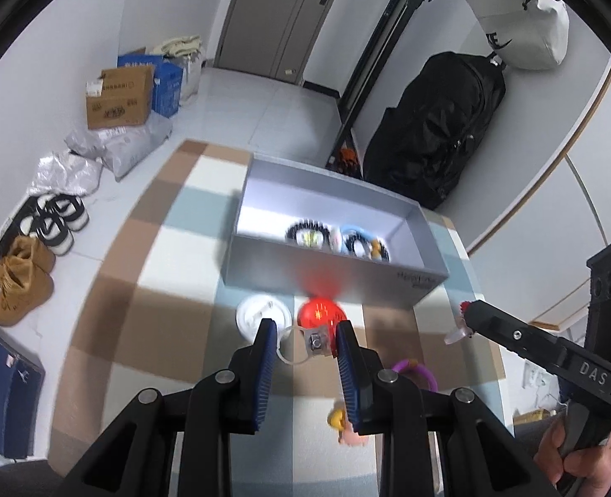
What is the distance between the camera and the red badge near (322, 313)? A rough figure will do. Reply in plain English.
In this image, the depth of the red badge near (322, 313) is roughly 20 cm.
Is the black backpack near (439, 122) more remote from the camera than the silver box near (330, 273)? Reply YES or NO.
YES
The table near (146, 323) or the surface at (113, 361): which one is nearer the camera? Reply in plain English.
The table near (146, 323) and the surface at (113, 361) differ in depth, and the closer of them is the surface at (113, 361).
